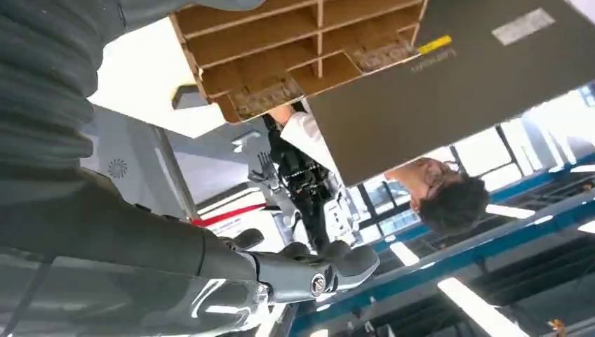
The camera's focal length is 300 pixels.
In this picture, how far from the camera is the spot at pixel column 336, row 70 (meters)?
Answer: 0.28 meters
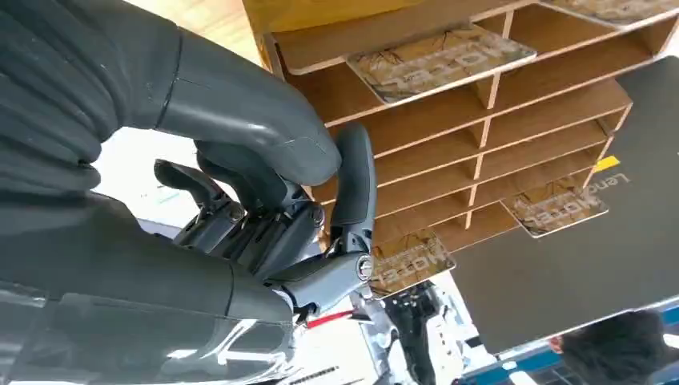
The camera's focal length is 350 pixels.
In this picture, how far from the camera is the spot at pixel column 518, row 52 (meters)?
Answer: 0.11 meters
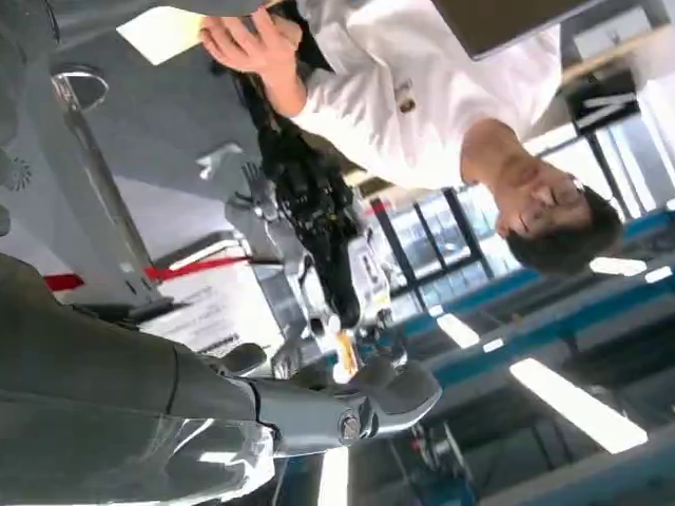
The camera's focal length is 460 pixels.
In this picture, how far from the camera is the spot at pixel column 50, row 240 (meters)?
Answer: 1.25 meters
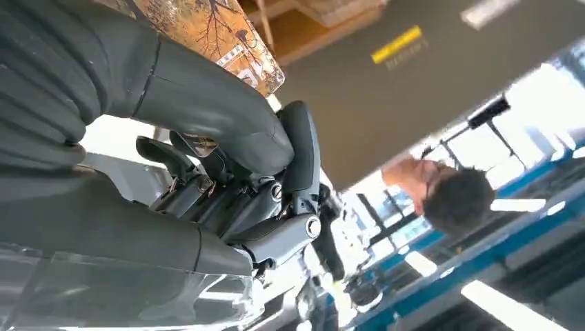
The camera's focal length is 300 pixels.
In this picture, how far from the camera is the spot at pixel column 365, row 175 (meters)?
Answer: 0.34 meters
